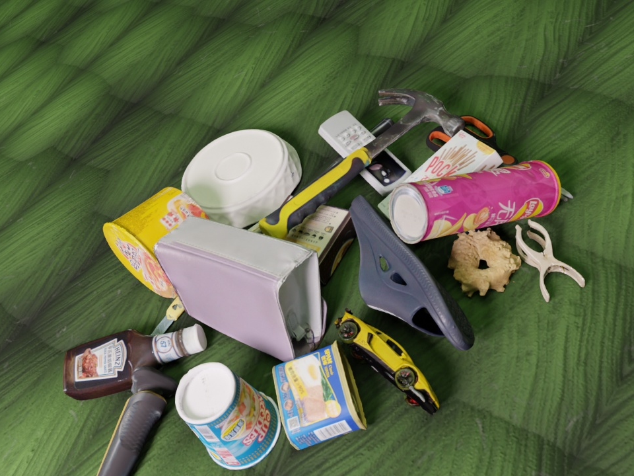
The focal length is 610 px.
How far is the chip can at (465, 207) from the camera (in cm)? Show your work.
Edges: (389, 218), (560, 181)
True span parallel to the image plane ≈ 20.8 cm
Span in pixels = √((560 - 389)² + (218 - 181)²) = 175 px
Depth = focal length · true span / span in pixels = 610 · 20.8 / 175 = 72.5 cm
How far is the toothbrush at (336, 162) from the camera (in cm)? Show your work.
Edges: (307, 185), (392, 119)
True span parallel to the image plane ≈ 15.9 cm
Span in pixels = √((392 - 307)² + (185 - 119)²) = 108 px
Depth = focal length · true span / span in pixels = 610 · 15.9 / 108 = 89.8 cm
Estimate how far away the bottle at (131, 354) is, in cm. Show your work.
Edges: (62, 381), (205, 334)
True span parallel to the image plane ≈ 20.2 cm
Span in pixels = √((205 - 62)² + (381 - 334)²) = 151 px
Depth = focal length · true span / span in pixels = 610 · 20.2 / 151 = 81.6 cm
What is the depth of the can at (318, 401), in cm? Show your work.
Edges: (303, 355), (330, 439)
True span parallel to the image plane ≈ 10.0 cm
Span in pixels = √((330 - 303)² + (439 - 355)²) = 88 px
Depth = focal length · true span / span in pixels = 610 · 10.0 / 88 = 69.3 cm
